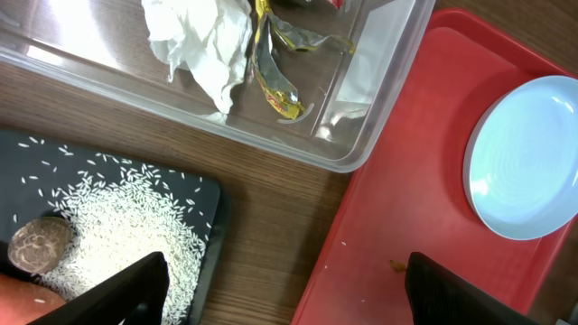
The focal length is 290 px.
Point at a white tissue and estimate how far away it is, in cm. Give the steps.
Position in the image: (200, 28)
Edge pixels: (156, 56), (245, 56)
Apparent span = 245 − 156 = 89 px
Real span ≈ 6.8 cm
Distance from the camera = focal length × real span ÷ apparent span = 290 × 6.8 ÷ 89 = 22.2 cm
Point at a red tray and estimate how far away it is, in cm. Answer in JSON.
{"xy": [406, 213], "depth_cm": 32.3}
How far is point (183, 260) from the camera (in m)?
0.269
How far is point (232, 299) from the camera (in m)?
0.302
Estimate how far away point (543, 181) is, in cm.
34.5
